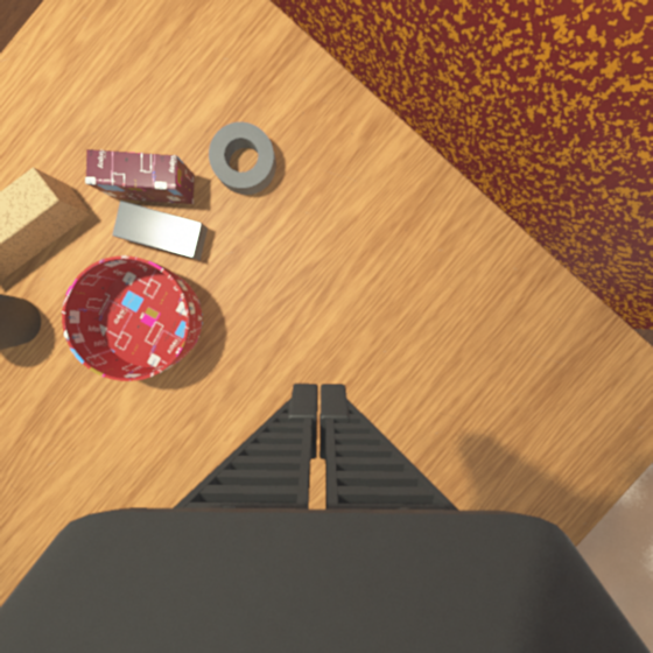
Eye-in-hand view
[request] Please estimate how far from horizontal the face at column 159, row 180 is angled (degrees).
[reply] 0
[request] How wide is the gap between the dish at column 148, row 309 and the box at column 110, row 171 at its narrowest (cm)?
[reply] 6.1
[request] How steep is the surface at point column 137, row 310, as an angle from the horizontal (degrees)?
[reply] 0
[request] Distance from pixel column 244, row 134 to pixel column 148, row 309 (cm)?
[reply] 19.3
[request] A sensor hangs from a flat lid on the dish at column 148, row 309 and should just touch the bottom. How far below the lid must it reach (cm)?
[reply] 4.0
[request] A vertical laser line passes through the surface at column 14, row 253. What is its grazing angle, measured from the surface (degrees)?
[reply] 0
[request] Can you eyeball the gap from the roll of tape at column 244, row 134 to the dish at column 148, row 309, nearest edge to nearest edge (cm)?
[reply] 9.7
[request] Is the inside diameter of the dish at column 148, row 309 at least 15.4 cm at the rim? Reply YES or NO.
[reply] NO
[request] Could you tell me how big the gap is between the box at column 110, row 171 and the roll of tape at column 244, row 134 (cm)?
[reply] 2.1
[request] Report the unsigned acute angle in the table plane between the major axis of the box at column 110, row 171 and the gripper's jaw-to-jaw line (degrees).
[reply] 2
